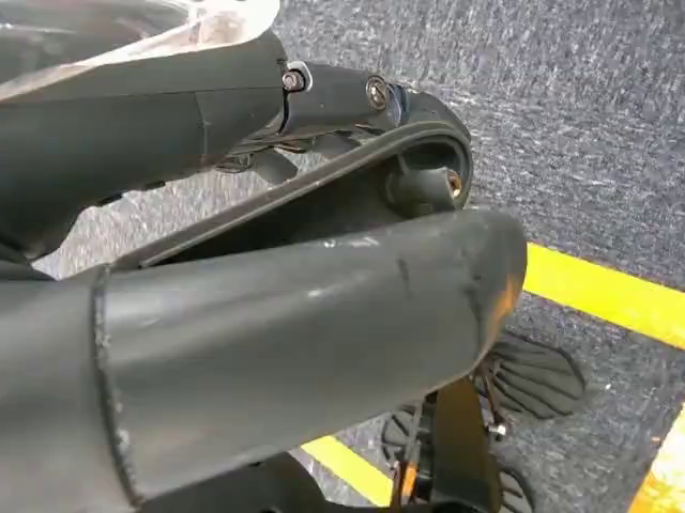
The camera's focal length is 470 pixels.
Please tell me the depth of the point at 655,180 as seen from the camera. Measure in millimetres. Format: JSON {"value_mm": 440}
Please tell me the depth of the point at 654,157 as seen from the camera. Measure in millimetres. Format: JSON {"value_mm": 439}
Please tell me the depth of the point at 647,203 as seen from the camera. Measure in millimetres. Format: JSON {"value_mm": 444}
